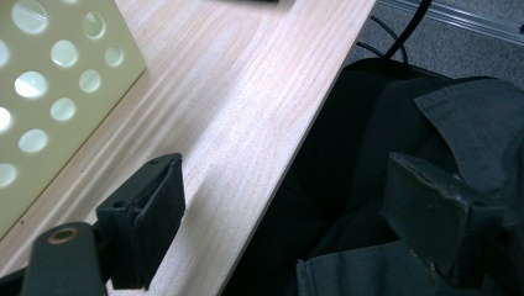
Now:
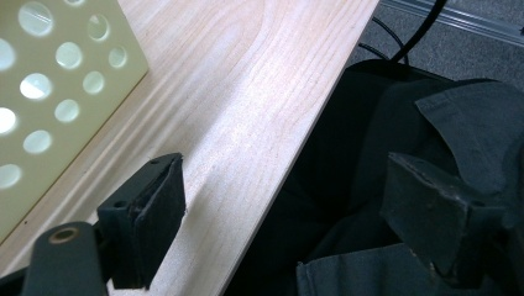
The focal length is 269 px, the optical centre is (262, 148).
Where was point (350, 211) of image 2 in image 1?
[349, 210]
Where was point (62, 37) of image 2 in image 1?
[57, 35]
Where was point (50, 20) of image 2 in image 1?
[44, 17]
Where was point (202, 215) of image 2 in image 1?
[200, 214]
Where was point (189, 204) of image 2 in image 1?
[187, 203]
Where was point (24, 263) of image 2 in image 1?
[21, 263]
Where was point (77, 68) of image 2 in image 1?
[72, 66]
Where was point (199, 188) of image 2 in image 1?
[197, 186]
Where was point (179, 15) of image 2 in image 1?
[176, 13]
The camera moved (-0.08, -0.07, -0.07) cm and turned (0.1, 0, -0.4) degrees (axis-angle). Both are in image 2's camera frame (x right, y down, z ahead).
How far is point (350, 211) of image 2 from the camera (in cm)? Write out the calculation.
In image 1: (349, 210)
Lens distortion: small
Corrected for the turn = (349, 210) rotated by (-0.1, 0, 0.4) degrees = (349, 211)
Shift in x = 349 - 350 = -1 px, too small to triangulate
Depth ≈ 25.3 cm
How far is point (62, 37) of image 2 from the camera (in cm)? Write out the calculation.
In image 1: (57, 35)
Lens distortion: small
Corrected for the turn = (57, 35) rotated by (-0.1, 0, 0.4) degrees = (58, 34)
Shift in x = 58 - 62 = -4 px, too small to triangulate
Depth ≈ 9.5 cm
